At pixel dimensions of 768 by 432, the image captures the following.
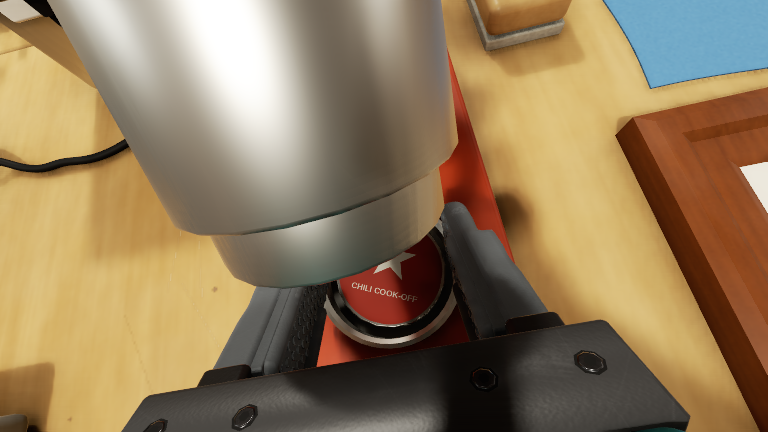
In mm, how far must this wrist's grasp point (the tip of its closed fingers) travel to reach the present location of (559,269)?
103

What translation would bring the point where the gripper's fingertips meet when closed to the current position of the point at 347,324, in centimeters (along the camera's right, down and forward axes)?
(-1.6, 3.8, 0.1)

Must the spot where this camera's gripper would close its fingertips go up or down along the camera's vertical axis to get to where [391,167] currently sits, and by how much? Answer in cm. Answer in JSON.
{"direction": "up", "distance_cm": 1.9}

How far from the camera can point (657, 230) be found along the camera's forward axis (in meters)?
0.180

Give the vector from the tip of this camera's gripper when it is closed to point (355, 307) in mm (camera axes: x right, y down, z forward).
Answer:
(-13, 32, 7)

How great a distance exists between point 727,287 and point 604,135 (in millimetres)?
100

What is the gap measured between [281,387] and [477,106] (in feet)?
0.682

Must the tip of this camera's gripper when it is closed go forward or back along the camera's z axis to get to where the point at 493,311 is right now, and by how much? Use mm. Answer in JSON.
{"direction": "back", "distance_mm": 70}

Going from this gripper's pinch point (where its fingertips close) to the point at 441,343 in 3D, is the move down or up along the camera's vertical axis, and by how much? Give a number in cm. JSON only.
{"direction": "down", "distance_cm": 5.0}

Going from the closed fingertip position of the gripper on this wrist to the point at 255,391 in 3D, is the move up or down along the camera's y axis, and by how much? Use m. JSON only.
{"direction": "down", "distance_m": 0.021}

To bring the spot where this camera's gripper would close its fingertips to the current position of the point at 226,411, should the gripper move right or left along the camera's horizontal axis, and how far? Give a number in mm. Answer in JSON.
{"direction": "left", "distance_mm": 28}

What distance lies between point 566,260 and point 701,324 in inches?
2.64

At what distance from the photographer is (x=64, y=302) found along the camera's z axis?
0.215m

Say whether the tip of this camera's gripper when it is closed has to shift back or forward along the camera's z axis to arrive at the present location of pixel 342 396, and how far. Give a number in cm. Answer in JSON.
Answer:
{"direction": "back", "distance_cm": 9.4}

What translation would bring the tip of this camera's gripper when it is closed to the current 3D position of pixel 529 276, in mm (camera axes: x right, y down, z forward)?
(82, 21, 29)

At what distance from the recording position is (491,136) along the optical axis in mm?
212

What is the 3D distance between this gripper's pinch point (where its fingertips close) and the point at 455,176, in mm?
65

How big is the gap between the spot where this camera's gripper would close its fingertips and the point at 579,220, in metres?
0.119

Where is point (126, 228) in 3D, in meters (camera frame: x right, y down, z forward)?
(-0.179, 0.009, 0.227)

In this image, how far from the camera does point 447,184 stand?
18.6 centimetres
